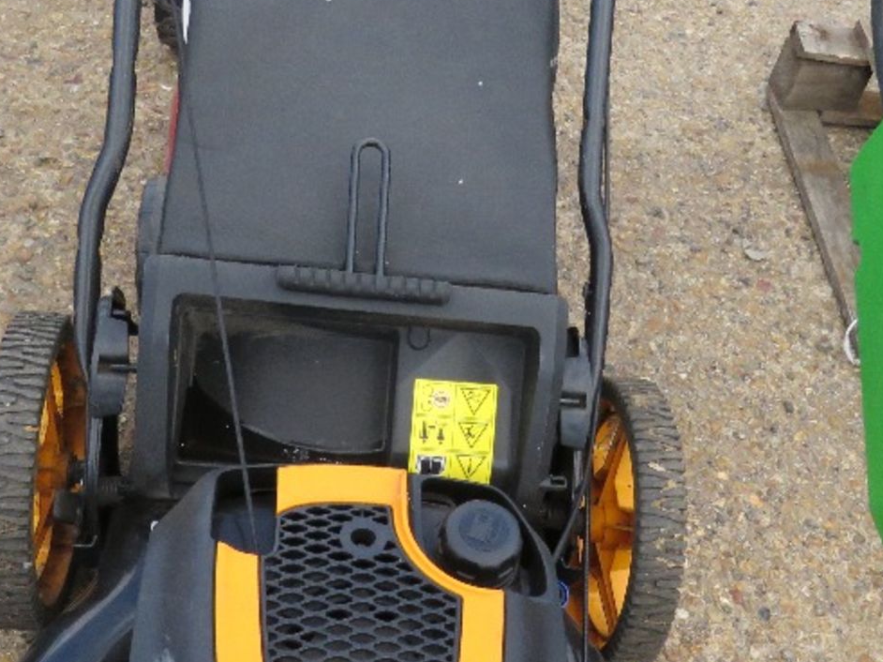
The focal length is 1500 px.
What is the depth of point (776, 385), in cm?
174.2
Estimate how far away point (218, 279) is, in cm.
111.5
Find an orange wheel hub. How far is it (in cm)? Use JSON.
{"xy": [58, 472], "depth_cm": 132.4}
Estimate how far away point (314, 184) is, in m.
1.168
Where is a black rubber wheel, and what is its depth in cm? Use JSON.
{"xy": [27, 472], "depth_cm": 116.6}
